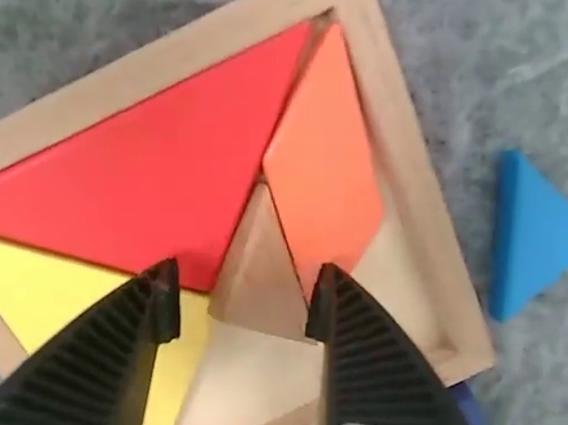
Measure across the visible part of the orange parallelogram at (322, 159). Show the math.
Real size ≈ 2.8 cm
Opposite edges: (264, 174), (370, 148)
Size in pixels = sqrt((370 - 264)^2 + (174 - 148)^2) = 109 px
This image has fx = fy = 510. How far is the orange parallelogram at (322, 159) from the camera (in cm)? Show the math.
Depth = focal length * real size / size in pixels = 510 * 2.8 / 109 = 13.1 cm
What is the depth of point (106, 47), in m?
0.12
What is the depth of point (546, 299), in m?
0.15
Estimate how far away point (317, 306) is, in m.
0.12
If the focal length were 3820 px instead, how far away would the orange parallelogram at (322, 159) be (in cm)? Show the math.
Depth = focal length * real size / size in pixels = 3820 * 2.8 / 109 = 98.1 cm
